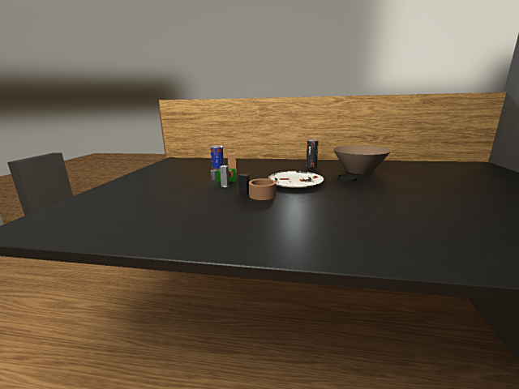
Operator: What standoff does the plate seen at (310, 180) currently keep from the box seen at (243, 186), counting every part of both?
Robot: About 0.103 m
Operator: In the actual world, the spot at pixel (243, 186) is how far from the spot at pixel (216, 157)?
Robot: About 0.268 m
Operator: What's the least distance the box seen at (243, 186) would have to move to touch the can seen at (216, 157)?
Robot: About 0.231 m
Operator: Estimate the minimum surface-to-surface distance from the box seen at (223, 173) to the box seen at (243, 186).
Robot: About 0.079 m
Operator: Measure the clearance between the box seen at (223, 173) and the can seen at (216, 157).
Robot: About 0.130 m
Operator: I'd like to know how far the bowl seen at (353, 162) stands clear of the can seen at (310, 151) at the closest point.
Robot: About 0.074 m
